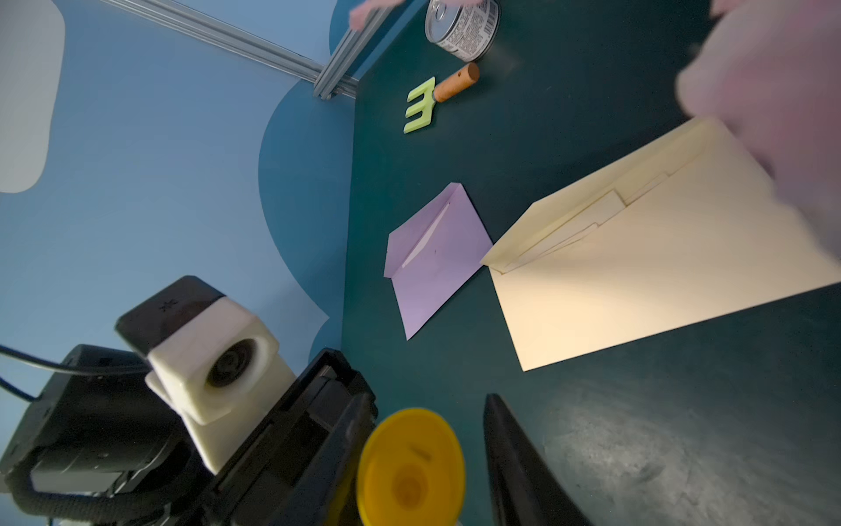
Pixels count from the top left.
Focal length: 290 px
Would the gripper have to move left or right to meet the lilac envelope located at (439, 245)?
right
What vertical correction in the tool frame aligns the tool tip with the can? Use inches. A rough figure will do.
6 inches up
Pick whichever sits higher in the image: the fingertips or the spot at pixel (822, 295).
the spot at pixel (822, 295)
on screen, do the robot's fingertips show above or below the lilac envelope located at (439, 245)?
below
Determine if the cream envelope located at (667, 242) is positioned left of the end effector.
no
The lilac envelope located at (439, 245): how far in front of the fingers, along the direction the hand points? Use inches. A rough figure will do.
13 inches
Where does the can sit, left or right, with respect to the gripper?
right
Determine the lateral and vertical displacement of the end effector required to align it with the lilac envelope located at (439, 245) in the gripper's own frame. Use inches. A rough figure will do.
1 inch right, 4 inches down
